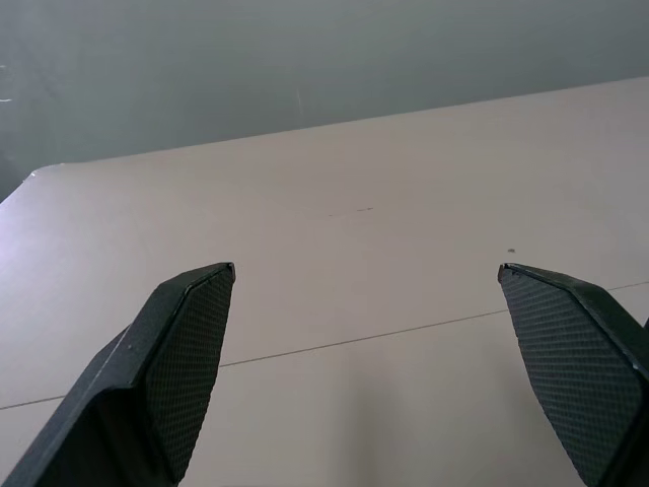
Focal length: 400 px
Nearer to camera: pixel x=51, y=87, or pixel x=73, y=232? pixel x=73, y=232
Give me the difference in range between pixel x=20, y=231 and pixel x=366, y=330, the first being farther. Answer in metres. 0.200
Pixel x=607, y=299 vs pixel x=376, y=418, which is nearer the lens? pixel x=607, y=299
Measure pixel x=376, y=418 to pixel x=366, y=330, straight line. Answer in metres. 0.067
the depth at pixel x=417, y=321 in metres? 0.262
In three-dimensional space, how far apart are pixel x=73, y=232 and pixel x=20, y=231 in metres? 0.077
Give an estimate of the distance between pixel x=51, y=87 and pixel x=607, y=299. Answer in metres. 0.828
